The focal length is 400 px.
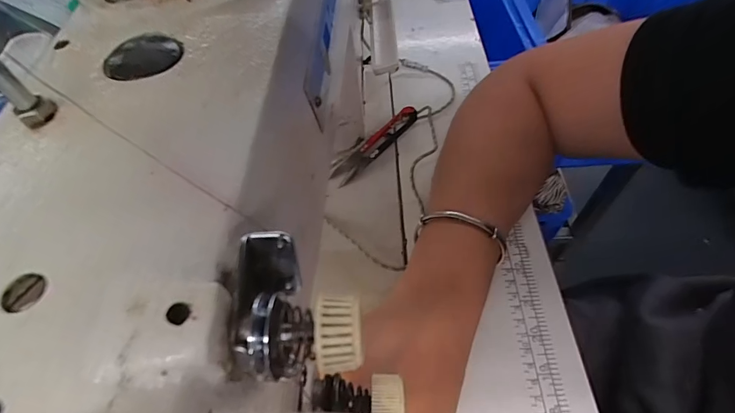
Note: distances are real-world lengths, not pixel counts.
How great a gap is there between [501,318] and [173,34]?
10.50 inches

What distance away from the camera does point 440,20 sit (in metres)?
0.564

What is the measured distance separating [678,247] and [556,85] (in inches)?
41.18

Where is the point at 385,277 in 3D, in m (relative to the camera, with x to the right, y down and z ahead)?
(0.014, 0.054, 0.306)

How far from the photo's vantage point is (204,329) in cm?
7.1

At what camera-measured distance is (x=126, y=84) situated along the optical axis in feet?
0.351

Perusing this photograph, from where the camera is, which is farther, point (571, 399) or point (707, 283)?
point (707, 283)

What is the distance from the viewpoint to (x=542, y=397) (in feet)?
0.859

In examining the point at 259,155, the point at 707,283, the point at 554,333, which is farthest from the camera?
the point at 707,283

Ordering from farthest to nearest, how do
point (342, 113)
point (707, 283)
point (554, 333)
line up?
point (707, 283), point (342, 113), point (554, 333)

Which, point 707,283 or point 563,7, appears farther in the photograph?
point 563,7

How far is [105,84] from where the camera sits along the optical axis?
0.353 feet

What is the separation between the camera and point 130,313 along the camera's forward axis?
72 mm

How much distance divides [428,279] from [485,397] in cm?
8.7

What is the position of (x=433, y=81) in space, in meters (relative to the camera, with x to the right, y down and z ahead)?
(0.072, -0.137, 0.438)

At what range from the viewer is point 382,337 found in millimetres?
226

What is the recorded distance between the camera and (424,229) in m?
0.280

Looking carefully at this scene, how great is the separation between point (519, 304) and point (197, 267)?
267 millimetres

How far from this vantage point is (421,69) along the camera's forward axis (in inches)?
17.30

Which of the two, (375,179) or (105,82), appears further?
(375,179)

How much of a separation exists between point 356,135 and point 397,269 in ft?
0.449

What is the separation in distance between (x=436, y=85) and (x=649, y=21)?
202 mm

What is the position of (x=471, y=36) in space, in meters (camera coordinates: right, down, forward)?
(0.167, -0.273, 0.644)
